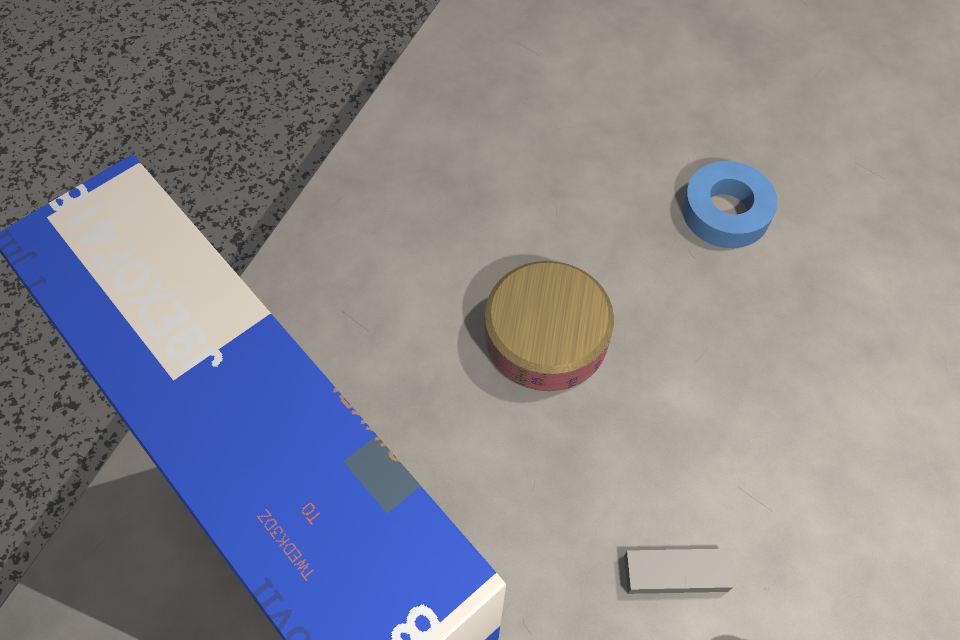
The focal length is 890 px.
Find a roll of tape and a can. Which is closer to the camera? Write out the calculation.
Roll of tape: pixel (724, 223), depth ≈ 63.8 cm
Can: pixel (548, 325), depth ≈ 58.0 cm
Comparison: 58.0 < 63.8
Answer: can
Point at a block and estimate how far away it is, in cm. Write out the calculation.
Pixel: (678, 571)
Edge pixels: (626, 572), (730, 570)
Span in pixels = √((730 − 626)² + (572 − 570)²) = 104 px
Physical span ≈ 6.2 cm
Depth = focal length × physical span / span in pixels = 890 × 6.2 / 104 = 53.1 cm
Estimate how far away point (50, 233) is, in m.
0.316
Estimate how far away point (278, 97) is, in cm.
172.6
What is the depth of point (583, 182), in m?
0.679
